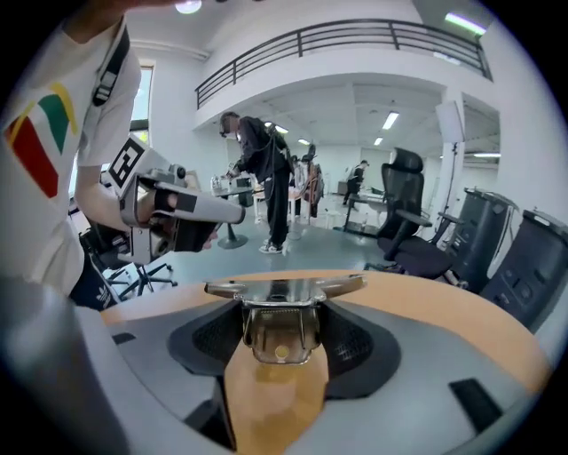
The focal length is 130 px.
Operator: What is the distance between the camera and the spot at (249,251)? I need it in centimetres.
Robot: About 185.5 cm from the camera.
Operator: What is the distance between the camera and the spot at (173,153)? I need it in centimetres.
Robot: About 222.3 cm from the camera.
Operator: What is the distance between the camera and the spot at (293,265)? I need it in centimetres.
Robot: About 157.2 cm from the camera.
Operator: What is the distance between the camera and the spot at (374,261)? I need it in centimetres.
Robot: About 149.0 cm from the camera.
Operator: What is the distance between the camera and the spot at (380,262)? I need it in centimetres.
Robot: About 145.7 cm from the camera.
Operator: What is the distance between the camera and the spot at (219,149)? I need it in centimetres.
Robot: About 309.3 cm from the camera.
